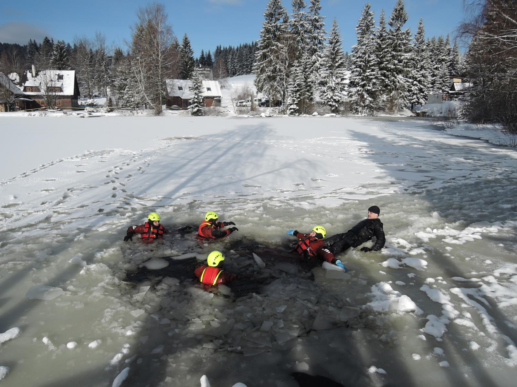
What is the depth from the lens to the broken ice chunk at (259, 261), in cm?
462.1
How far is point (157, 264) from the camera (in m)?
4.67
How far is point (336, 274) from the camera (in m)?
4.34
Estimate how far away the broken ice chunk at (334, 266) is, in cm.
450.0
